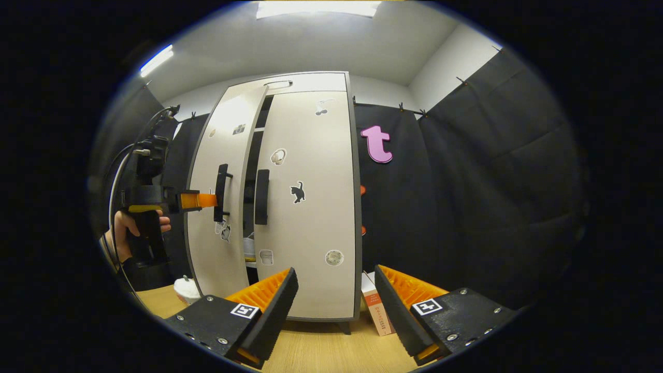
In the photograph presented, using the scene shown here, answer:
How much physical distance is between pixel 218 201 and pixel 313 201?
0.750 feet

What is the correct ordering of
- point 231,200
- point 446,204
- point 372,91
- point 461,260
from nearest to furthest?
point 231,200 → point 461,260 → point 446,204 → point 372,91

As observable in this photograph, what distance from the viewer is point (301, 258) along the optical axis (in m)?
0.365

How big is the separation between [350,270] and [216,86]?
2588 millimetres

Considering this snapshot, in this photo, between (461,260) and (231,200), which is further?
(461,260)

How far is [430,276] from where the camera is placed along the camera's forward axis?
0.698 m

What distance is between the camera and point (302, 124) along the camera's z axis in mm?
434

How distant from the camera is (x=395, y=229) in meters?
0.800

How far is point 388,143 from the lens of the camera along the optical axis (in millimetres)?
942

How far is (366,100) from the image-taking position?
5.026 ft

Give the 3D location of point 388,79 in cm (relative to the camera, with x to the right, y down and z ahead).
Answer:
(73.7, -166.7, 162.1)

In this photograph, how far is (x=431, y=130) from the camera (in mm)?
911

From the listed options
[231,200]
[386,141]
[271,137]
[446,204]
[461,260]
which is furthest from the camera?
[386,141]

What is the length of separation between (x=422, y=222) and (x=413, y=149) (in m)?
0.499

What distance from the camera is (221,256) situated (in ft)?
1.060

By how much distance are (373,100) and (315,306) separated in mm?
1963

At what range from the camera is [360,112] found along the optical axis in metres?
1.013

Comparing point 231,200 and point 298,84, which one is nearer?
point 231,200

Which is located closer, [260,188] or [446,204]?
[260,188]

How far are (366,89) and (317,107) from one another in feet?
5.247

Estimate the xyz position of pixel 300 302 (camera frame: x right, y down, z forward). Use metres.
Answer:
(-0.085, 0.336, 0.340)

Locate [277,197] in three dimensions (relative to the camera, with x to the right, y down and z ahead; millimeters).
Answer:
(-133, 18, 390)

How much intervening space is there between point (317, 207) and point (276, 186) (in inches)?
4.71
